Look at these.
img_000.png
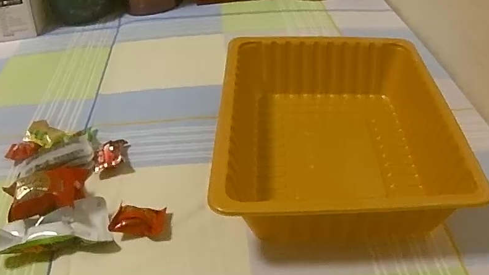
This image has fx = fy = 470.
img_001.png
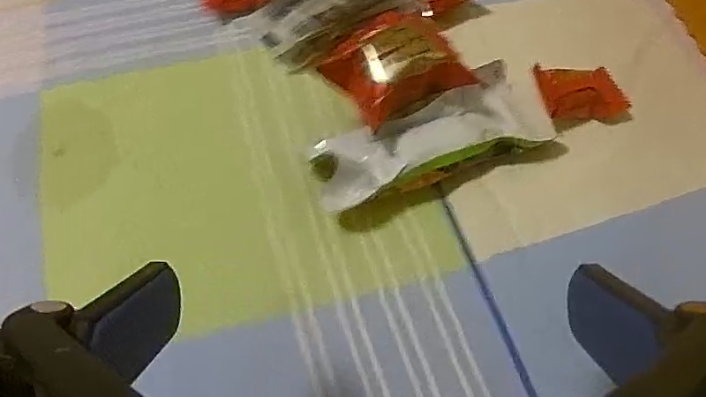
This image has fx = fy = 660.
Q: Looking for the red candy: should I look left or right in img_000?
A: left
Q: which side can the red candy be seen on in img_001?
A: right
